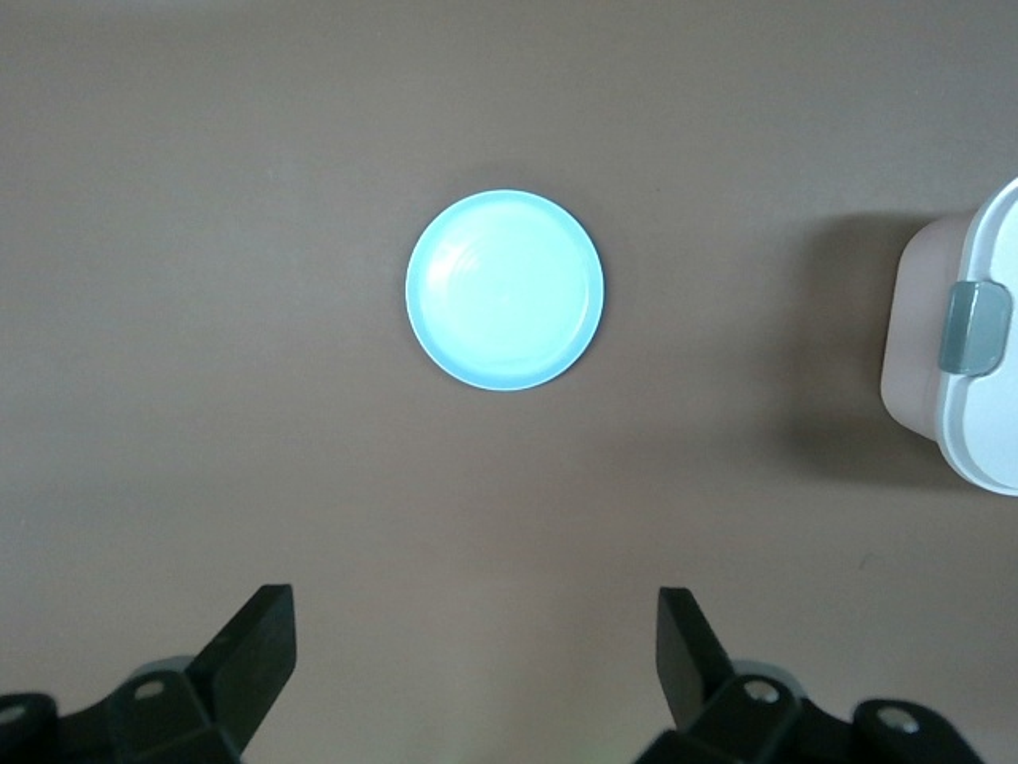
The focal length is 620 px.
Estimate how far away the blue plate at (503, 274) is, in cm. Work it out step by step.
Physical size ≈ 18.6 cm
Opposite edges: (435, 360), (575, 219)
Apparent size = √((575 - 435)² + (360 - 219)²) = 199 px
Depth = focal length × physical size / apparent size = 620 × 18.6 / 199 = 57.9 cm
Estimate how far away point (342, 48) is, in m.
0.566
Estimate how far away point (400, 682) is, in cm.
65.9
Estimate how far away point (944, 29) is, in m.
0.539
